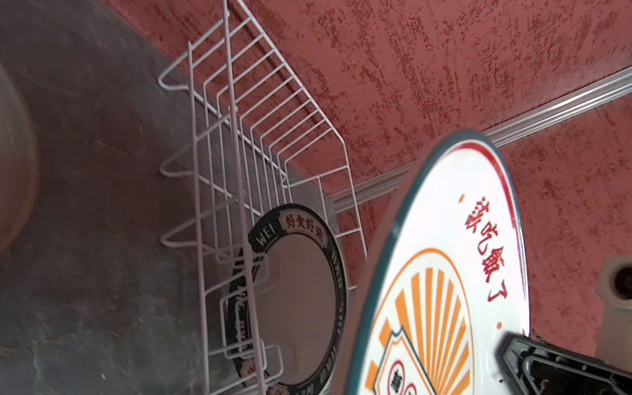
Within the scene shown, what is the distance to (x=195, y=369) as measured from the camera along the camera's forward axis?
35.7 cm

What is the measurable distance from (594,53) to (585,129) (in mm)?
159

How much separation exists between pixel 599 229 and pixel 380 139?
1.487 feet

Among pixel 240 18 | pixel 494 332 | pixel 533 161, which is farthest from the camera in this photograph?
pixel 533 161

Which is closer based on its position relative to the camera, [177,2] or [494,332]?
[494,332]

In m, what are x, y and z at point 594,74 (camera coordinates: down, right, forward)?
(-0.219, 0.538, 0.785)

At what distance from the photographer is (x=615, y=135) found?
80.0 cm

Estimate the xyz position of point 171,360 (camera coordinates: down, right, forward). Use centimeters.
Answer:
(13.4, -12.6, 33.6)

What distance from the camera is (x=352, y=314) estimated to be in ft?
0.25

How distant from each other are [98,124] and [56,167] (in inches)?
2.65

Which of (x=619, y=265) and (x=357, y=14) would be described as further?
(x=357, y=14)

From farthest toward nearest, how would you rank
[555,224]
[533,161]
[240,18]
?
[533,161] > [555,224] > [240,18]

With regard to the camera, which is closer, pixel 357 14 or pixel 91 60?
pixel 91 60

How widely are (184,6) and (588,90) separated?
77.9 centimetres

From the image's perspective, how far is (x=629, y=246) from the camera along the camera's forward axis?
2.380ft

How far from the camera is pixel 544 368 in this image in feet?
0.73

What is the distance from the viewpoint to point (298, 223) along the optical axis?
1.241 ft

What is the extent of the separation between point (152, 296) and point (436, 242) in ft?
0.92

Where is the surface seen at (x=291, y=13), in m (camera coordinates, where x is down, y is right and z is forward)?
(-0.211, -0.030, 0.518)

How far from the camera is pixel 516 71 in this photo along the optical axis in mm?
720

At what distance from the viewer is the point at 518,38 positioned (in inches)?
25.29

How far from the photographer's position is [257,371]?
0.26 meters

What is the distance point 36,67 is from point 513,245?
36.5 centimetres
